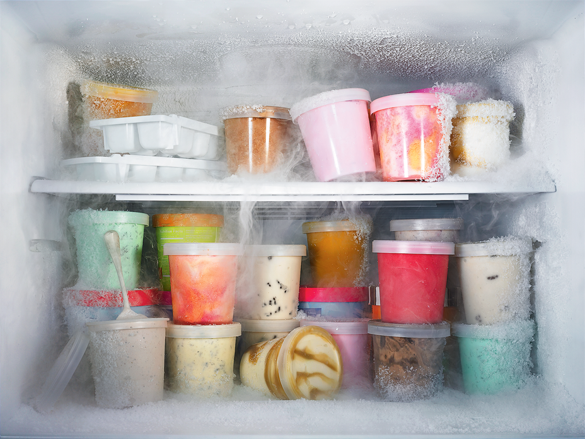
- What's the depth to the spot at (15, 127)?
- roughly 0.720 meters
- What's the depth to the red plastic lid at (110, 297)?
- roughly 0.777 meters
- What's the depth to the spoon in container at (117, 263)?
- roughly 0.768 meters
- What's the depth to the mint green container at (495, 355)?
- roughly 0.756 meters
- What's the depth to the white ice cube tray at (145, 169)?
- roughly 0.792 meters
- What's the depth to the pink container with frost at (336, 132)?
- roughly 0.766 meters
